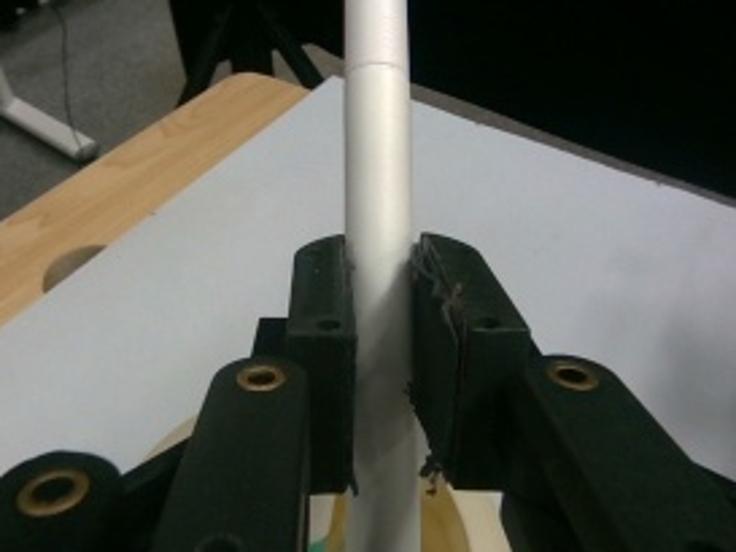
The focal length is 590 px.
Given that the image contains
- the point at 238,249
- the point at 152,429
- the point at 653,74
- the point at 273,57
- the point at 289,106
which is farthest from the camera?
the point at 273,57

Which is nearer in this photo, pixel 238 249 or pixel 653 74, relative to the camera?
pixel 238 249

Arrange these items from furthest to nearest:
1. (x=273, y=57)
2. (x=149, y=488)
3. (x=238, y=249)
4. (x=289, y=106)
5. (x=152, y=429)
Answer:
(x=273, y=57), (x=289, y=106), (x=238, y=249), (x=152, y=429), (x=149, y=488)

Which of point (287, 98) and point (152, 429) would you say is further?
point (287, 98)

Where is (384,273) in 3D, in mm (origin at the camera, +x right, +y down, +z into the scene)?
(2, 0, 91)

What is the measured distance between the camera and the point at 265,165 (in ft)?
1.271

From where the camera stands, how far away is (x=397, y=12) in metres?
0.106

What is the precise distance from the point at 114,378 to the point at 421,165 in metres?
0.232

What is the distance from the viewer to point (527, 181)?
1.264 ft

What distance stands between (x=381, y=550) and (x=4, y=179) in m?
1.543

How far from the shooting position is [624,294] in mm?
322

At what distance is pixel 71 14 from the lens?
1931 millimetres

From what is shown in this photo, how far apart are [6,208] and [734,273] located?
4.553ft

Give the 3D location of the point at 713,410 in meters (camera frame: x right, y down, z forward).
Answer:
(0.156, 0.061, 0.276)

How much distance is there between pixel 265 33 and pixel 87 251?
3.791ft

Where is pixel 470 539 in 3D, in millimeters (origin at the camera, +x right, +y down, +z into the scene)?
(23, 60, 136)

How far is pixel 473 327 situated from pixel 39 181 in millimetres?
1505

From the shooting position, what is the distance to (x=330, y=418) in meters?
0.073

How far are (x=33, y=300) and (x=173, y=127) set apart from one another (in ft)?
0.605

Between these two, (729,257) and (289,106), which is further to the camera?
(289,106)

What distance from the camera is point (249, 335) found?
293mm

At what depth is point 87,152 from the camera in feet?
4.523

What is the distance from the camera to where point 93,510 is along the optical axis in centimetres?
5.4
